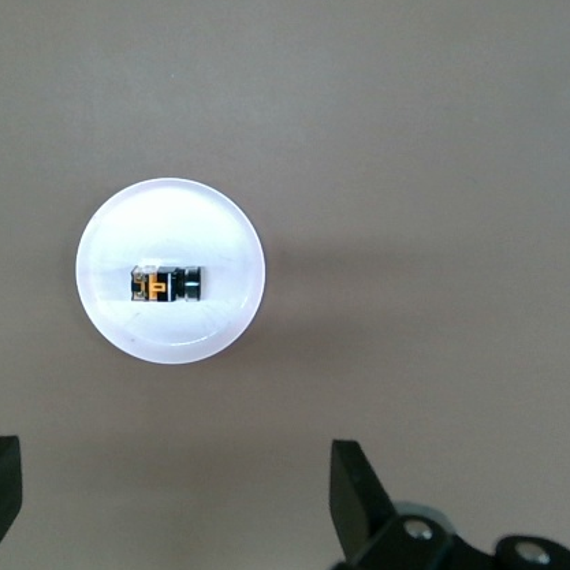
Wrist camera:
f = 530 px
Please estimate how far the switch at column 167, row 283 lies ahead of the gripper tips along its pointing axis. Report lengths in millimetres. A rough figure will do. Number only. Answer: 336
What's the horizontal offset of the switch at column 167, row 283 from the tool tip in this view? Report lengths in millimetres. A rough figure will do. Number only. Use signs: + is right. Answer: -31
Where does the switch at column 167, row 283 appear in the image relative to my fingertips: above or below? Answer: above
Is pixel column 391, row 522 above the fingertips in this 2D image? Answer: no
